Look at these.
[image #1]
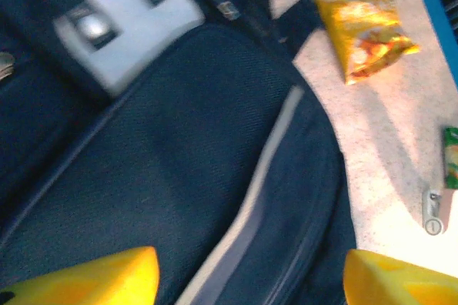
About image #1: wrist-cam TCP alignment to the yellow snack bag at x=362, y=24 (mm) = right 142, then up 48
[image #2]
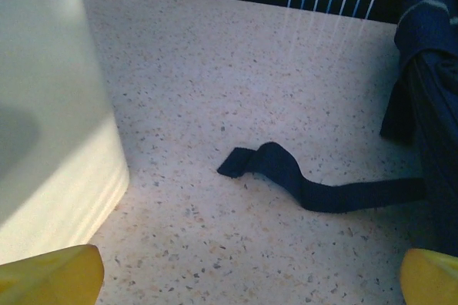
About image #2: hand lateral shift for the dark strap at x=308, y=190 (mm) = right 40
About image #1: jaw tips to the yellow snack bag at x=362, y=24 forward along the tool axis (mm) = 356
